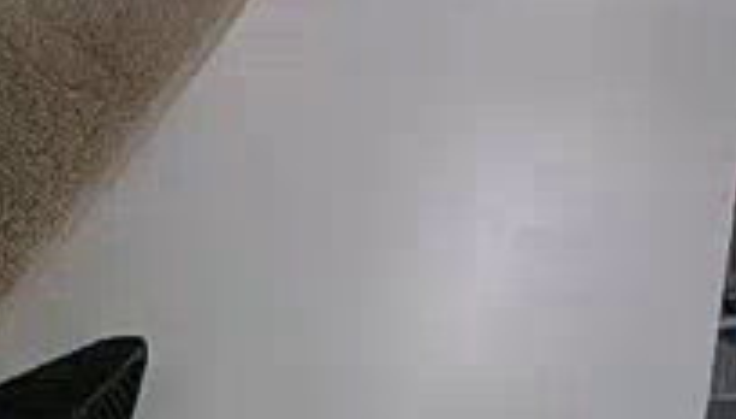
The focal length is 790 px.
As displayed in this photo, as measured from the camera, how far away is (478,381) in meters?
0.34

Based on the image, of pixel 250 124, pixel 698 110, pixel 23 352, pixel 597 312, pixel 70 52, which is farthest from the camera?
pixel 698 110

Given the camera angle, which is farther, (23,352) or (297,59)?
(297,59)

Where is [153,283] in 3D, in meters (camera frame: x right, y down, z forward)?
(-0.069, 0.024, 0.266)

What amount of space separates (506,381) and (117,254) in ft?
0.60

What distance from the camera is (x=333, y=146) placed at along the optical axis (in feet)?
1.06

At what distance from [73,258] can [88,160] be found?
3.0 centimetres

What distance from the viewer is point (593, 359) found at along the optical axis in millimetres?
396

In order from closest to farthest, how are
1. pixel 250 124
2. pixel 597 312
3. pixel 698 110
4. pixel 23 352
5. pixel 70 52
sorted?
pixel 23 352
pixel 70 52
pixel 250 124
pixel 597 312
pixel 698 110

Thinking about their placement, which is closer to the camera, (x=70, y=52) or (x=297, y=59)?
(x=70, y=52)

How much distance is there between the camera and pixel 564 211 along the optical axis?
0.41m

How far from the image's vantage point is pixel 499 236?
372 millimetres

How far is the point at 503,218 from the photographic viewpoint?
37.6 centimetres

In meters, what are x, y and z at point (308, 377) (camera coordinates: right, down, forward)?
(-0.021, 0.061, 0.292)

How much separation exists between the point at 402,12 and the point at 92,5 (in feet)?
0.47

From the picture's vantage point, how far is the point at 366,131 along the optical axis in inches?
13.19

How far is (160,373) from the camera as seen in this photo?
0.854 feet

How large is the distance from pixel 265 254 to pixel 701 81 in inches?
15.32

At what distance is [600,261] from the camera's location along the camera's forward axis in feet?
1.37

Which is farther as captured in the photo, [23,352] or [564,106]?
[564,106]

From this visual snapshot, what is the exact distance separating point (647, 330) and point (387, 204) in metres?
0.19

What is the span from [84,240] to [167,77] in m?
0.06

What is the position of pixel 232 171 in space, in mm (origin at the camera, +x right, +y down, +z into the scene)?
(-48, -14, 292)
